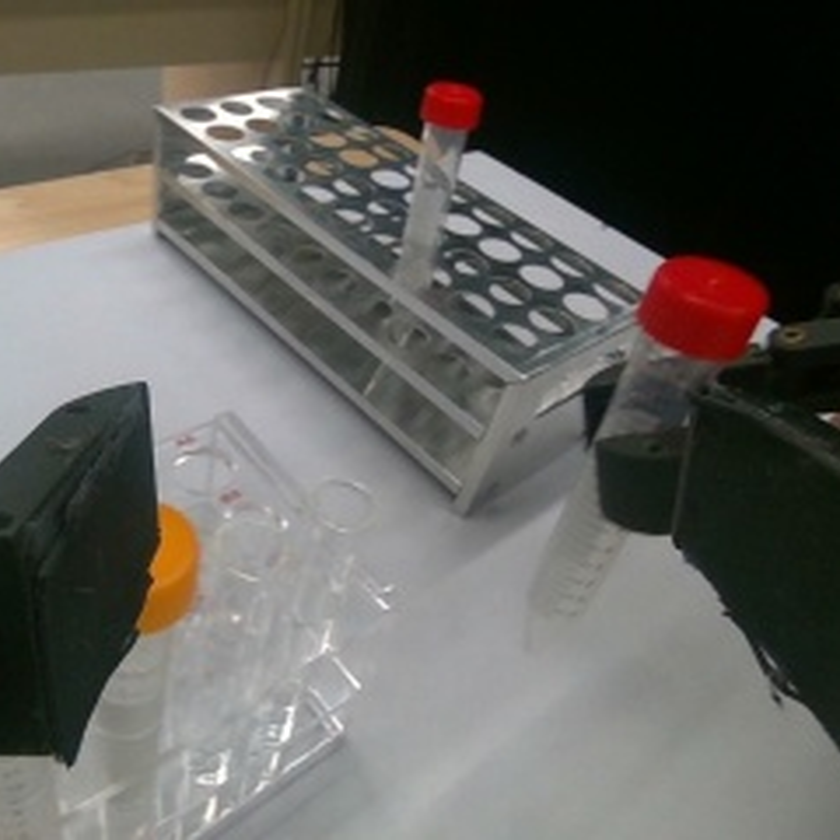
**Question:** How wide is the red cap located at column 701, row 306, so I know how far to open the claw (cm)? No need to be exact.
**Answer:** 2 cm

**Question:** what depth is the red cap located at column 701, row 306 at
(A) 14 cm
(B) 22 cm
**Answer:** (A)

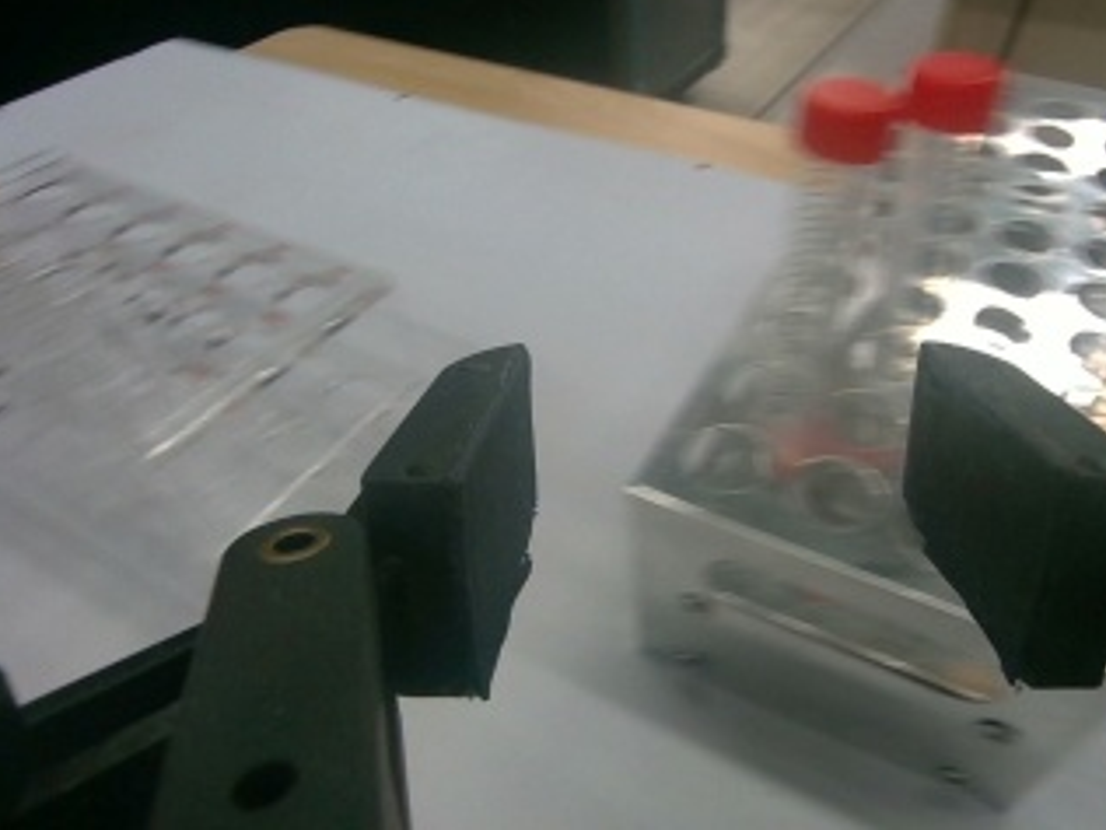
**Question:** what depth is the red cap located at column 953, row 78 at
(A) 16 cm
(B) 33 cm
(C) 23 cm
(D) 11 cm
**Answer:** (A)

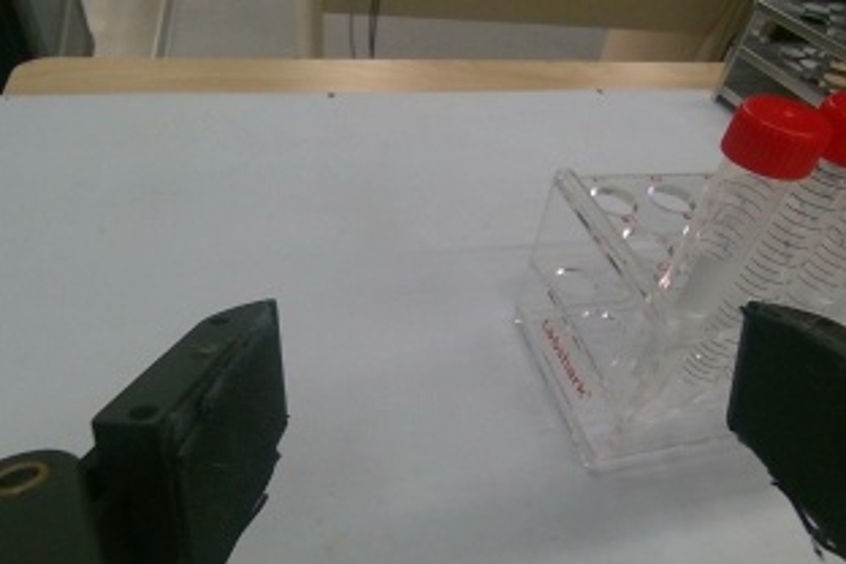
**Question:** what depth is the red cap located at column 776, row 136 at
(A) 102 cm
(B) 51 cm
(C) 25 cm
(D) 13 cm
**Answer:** (D)

